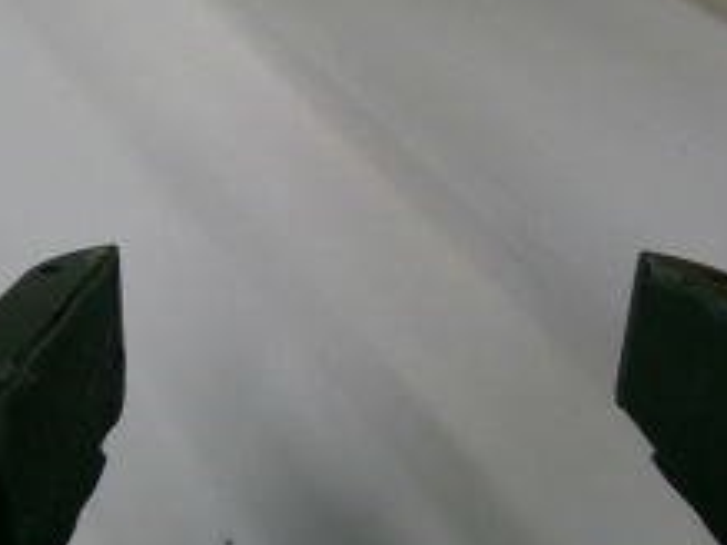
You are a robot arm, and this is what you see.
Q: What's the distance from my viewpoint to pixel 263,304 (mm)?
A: Its depth is about 151 millimetres.
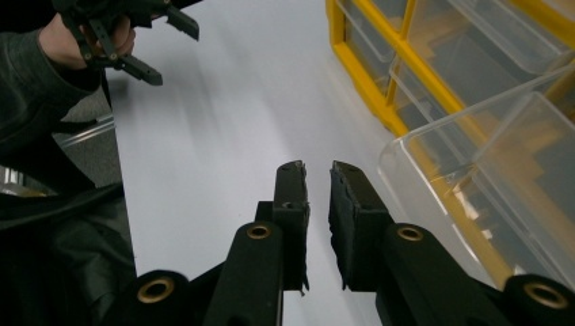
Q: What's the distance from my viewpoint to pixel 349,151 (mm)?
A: Its depth is about 355 millimetres.
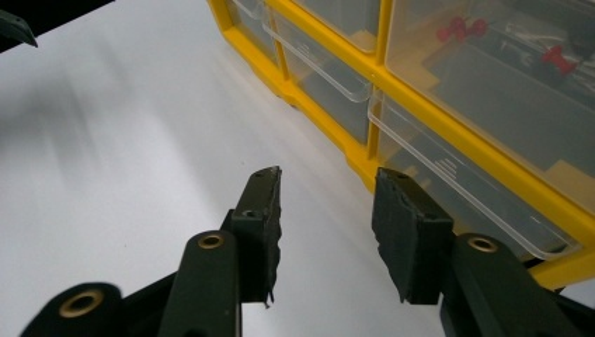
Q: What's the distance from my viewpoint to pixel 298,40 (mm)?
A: Its depth is about 217 millimetres.
